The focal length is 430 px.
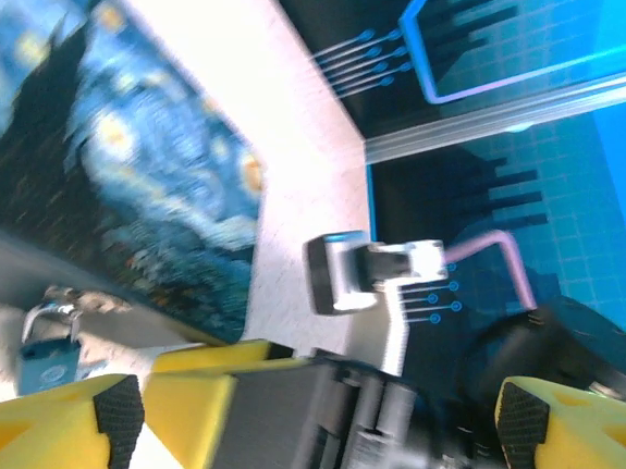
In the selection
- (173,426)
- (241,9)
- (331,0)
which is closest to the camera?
(173,426)

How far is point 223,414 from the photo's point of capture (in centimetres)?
14.4

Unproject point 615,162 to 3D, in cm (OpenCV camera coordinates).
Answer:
(51.1, -12.1, 71.3)

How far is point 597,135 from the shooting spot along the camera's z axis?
0.74 meters

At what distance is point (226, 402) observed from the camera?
145mm

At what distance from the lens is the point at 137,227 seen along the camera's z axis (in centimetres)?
18.3

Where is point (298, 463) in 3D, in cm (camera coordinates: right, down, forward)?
(-0.5, 8.0, 14.6)

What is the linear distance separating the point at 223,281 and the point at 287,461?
0.362 feet

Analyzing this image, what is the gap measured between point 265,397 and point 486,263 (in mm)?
685

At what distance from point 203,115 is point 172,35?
0.514 feet

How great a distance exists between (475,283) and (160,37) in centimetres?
62.9

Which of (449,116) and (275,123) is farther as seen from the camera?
(449,116)

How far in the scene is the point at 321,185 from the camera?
1.989ft

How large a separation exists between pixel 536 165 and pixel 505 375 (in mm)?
684

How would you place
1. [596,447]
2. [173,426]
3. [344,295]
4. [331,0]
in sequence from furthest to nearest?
[331,0]
[344,295]
[173,426]
[596,447]

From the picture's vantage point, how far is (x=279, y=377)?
150 millimetres

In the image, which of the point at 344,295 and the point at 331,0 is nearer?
the point at 344,295

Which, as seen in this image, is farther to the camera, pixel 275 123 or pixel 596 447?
pixel 275 123

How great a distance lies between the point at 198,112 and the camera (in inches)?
9.37

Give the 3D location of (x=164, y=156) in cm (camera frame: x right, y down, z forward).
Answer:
(-7.2, -3.8, 20.7)

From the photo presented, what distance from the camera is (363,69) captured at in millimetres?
712

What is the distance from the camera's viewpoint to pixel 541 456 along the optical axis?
0.250ft

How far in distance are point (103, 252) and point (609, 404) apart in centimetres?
16.5
